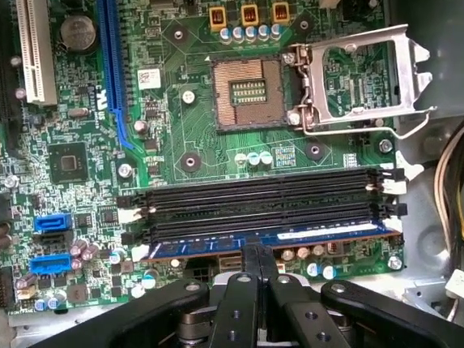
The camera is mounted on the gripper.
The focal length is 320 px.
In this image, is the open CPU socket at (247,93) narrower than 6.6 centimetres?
Yes.
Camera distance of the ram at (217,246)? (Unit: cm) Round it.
Approximately 17 centimetres.
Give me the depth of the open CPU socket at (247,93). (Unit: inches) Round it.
It's about 7 inches away.
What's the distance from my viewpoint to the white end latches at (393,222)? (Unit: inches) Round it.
7 inches or so.
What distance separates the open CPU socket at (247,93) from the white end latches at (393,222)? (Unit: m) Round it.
Approximately 0.11 metres.
